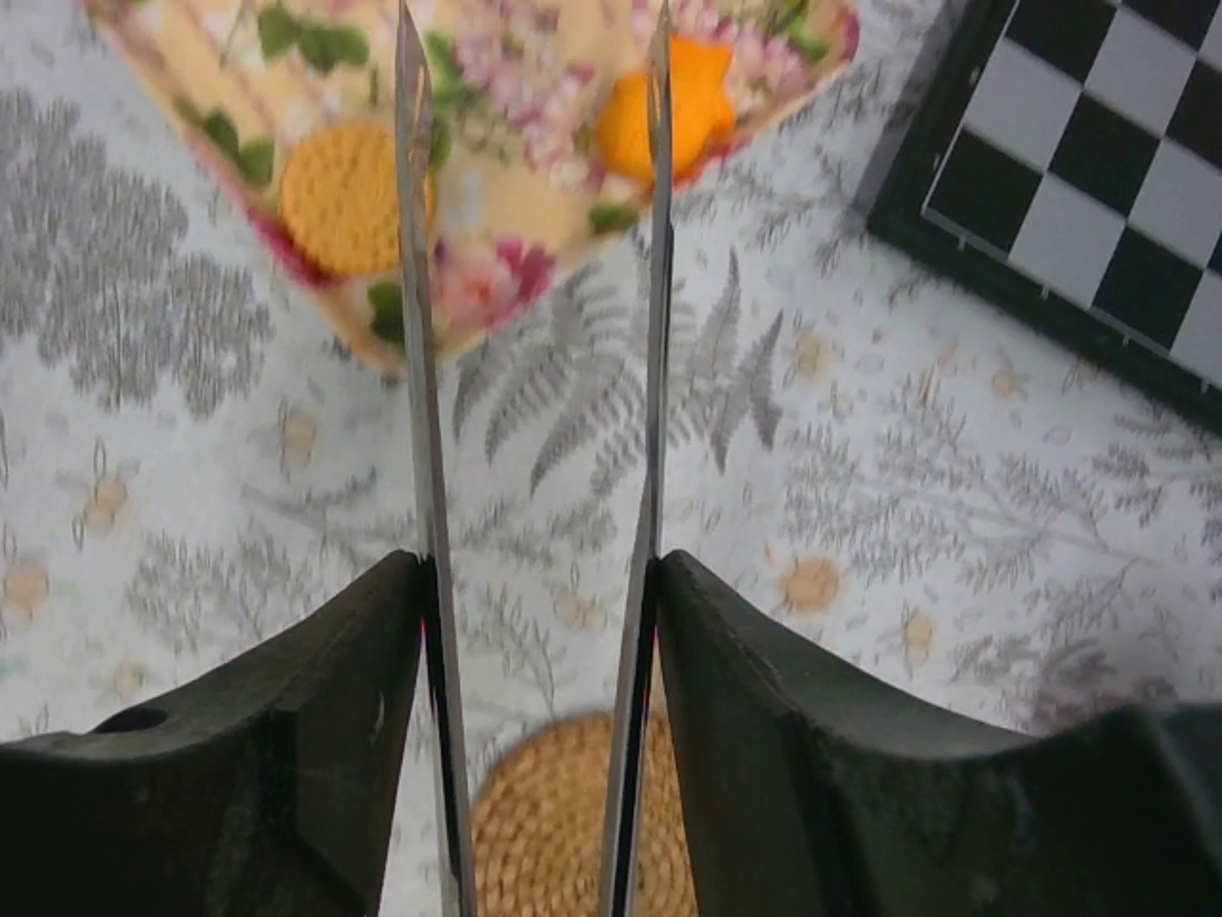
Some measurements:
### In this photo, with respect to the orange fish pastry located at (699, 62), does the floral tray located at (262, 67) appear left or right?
left

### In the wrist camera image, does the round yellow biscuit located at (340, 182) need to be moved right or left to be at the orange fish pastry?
right

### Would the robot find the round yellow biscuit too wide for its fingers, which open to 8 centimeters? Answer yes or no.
no

